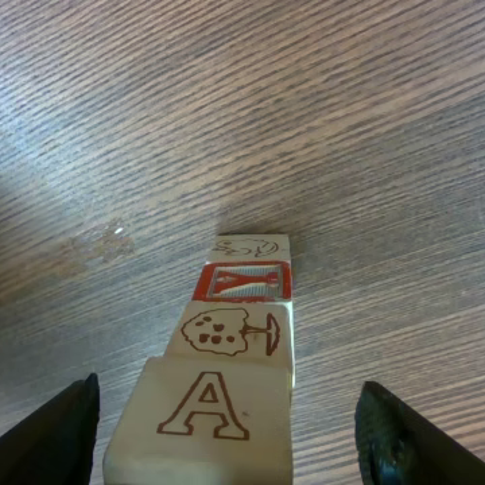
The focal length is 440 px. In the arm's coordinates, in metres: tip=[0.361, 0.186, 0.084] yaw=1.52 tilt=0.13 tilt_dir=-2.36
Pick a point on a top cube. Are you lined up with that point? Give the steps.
Top cube: at (239, 248)
Spot straight below the gripper: (249, 249)
Error right in the image ≈ -0.003 m
Error up in the image ≈ 0.007 m
Image right, in the arm's axes = (cos(yaw), sin(yaw)) = (cos(1.52), sin(1.52)) = (0.051, 0.999)
Image up, in the arm's axes = (-sin(yaw), cos(yaw)) = (-0.999, 0.051)
Move = error right × image right + error up × image up = -0.003 × (0.051, 0.999) + 0.007 × (-0.999, 0.051) = (-0.007, -0.003) m
New position = tip + move = (0.361, 0.186) + (-0.007, -0.003) = (0.354, 0.183) m
Distance to move = √((-0.007)² + (-0.003)²) = 0.008 m
Lined up (within 0.02 m)? 0.008 < 0.02, so yes
